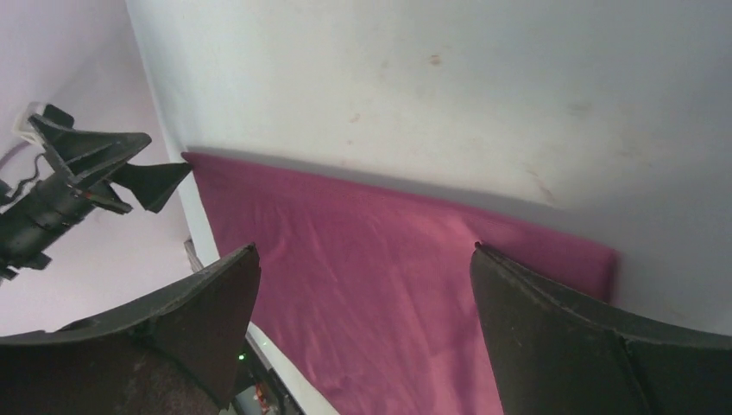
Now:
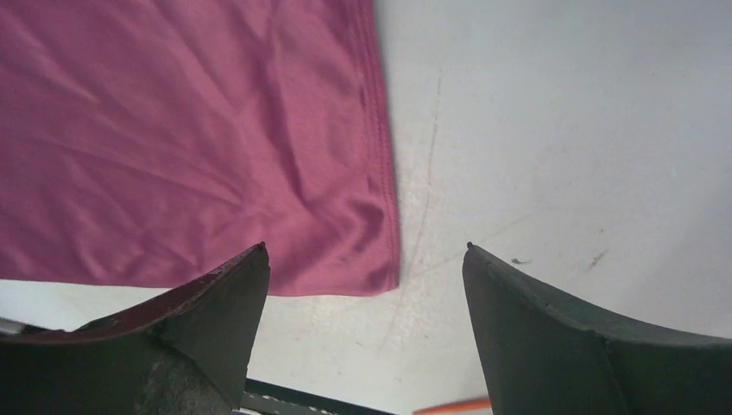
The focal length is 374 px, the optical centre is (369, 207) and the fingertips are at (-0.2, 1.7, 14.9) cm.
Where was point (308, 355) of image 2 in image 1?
out of view
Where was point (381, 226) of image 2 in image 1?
out of view
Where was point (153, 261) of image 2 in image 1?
[346, 399]
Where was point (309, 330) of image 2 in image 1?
out of view
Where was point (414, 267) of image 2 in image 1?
out of view
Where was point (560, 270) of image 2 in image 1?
out of view
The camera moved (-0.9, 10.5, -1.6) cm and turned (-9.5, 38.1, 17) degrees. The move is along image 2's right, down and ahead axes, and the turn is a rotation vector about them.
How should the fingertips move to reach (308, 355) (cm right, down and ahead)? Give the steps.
Same point in image 1: out of view, so can't triangulate
Depth ≈ 35.6 cm
Right of the camera = (x − centre x) × depth / focal length = (308 − 369) × 35.6 / 374 = -5.8 cm
Down from the camera = (y − centre y) × depth / focal length = (355 − 207) × 35.6 / 374 = 14.1 cm
Offset = (right, down, depth) − fingertips = (-5.8, 14.1, 35.6) − (-0.2, 1.7, 14.9) = (-5.6, 12.4, 20.7) cm
Is that point where the fingertips would close? no
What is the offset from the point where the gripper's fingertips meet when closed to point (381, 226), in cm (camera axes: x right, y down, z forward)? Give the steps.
Same point in image 1: out of view, so can't triangulate
Depth ≈ 24.3 cm
Right of the camera = (x − centre x) × depth / focal length = (381 − 369) × 24.3 / 374 = 0.8 cm
Down from the camera = (y − centre y) × depth / focal length = (226 − 207) × 24.3 / 374 = 1.2 cm
Offset = (right, down, depth) − fingertips = (0.8, 1.2, 24.3) − (-0.2, 1.7, 14.9) = (1.0, -0.5, 9.4) cm
Is that point where the fingertips would close? no
